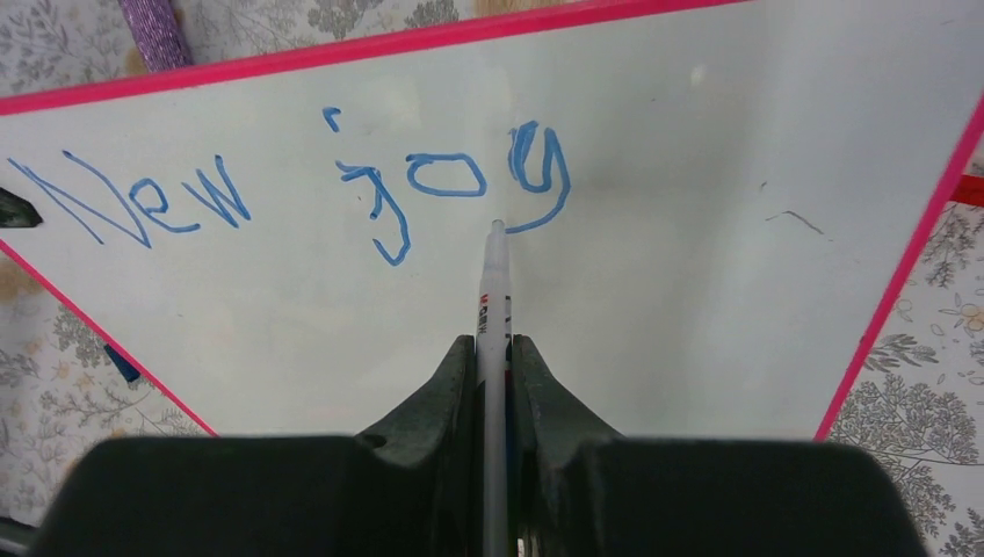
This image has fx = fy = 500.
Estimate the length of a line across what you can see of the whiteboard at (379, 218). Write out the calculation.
Real size ≈ 37.1 cm
Edge pixels: (44, 218), (919, 218)
Size in the image = 919 − 44 = 875 px
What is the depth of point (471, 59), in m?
0.160
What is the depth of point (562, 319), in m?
0.244
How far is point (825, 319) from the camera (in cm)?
22.0
